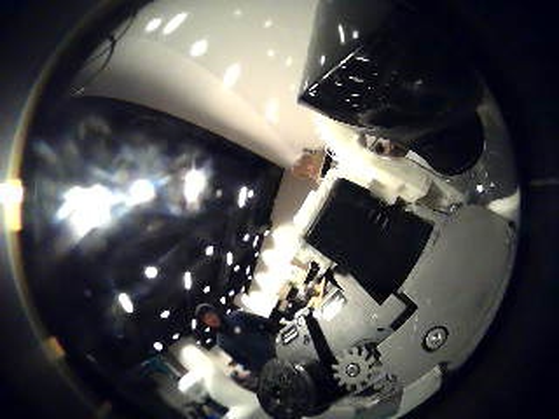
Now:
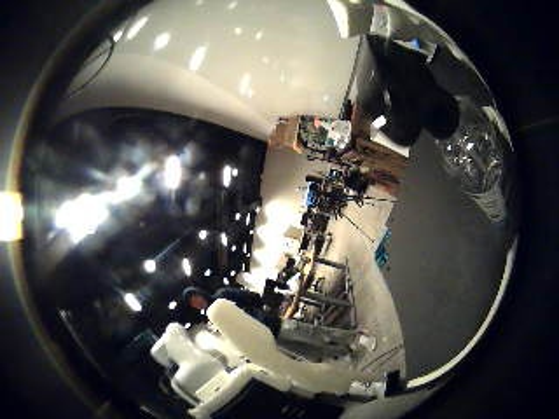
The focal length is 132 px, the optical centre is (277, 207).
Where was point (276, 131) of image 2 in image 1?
[301, 162]
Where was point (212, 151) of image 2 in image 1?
[230, 168]
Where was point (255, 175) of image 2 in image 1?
[269, 200]
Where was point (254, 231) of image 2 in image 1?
[259, 254]
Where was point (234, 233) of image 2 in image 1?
[241, 253]
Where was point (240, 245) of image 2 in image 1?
[243, 266]
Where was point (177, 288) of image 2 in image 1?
[172, 299]
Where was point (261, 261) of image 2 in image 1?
[261, 285]
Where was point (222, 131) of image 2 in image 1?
[244, 153]
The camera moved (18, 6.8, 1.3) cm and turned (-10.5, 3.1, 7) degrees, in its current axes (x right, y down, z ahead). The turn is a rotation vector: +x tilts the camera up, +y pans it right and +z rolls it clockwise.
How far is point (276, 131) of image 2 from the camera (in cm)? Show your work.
Match in image 1: (301, 162)
Lens distortion: too large to triangulate
Depth by eye ≈ 198.1 cm
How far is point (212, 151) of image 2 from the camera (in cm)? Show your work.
Match in image 1: (230, 168)
Lens distortion: too large to triangulate
Depth by eye ≈ 354.0 cm
